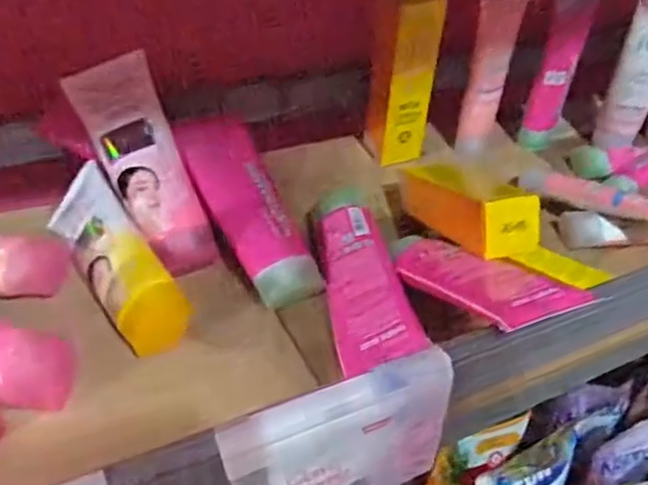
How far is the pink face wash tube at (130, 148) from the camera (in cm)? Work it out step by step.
Opposite edges: (100, 63), (180, 274)
True size ≈ 15.3 cm
Apparent size = √((180 - 100)² + (274 - 63)²) = 226 px
Focal length ≈ 640 px
Depth = focal length × true size / apparent size = 640 × 15.3 / 226 = 43.3 cm
